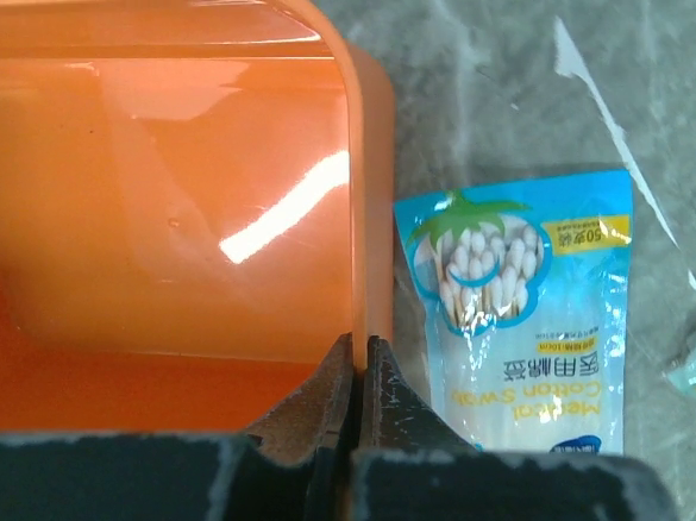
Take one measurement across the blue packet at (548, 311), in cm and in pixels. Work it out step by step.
Real span: about 8.7 cm
Edge pixels: (425, 311), (625, 311)
Apparent span = 625 - 425 = 200 px
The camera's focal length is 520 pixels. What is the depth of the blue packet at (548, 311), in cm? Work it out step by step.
Depth = focal length * real span / apparent span = 520 * 8.7 / 200 = 22.6 cm
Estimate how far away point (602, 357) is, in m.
0.231
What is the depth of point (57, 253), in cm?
23.4
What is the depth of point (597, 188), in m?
0.207
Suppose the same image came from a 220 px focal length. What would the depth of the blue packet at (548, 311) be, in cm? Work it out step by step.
Depth = focal length * real span / apparent span = 220 * 8.7 / 200 = 9.6 cm
